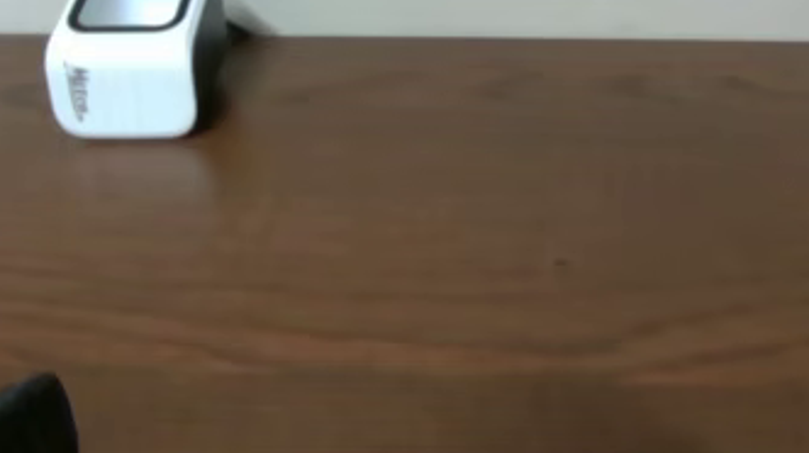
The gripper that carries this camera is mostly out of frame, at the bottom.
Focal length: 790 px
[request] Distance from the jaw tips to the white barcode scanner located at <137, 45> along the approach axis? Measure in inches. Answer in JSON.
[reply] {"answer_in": 14}
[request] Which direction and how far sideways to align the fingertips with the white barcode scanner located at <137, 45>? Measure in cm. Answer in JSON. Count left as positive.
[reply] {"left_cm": 19}
